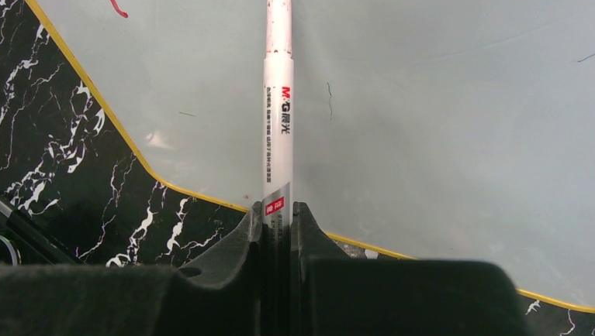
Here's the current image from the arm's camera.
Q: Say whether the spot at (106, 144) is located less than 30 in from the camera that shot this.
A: yes
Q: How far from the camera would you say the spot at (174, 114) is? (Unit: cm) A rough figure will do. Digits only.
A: 20
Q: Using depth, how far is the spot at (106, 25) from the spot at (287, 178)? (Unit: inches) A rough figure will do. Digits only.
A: 5
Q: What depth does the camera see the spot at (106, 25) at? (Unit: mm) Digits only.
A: 161
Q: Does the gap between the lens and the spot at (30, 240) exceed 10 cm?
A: yes
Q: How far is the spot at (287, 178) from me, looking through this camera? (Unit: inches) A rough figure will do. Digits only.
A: 4
